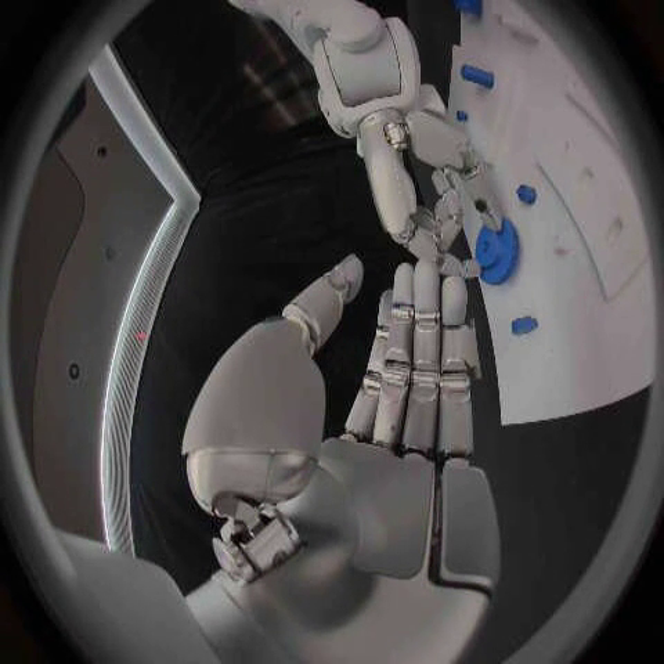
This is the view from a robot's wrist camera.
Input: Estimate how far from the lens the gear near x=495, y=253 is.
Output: About 16.6 cm.
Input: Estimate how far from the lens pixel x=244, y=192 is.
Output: About 119.5 cm.
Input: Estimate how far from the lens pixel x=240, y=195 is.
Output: About 120.4 cm.
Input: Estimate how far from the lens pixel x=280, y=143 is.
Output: About 109.5 cm.
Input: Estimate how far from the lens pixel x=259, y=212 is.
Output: About 103.8 cm.
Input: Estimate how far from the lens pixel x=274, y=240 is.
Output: About 91.0 cm.
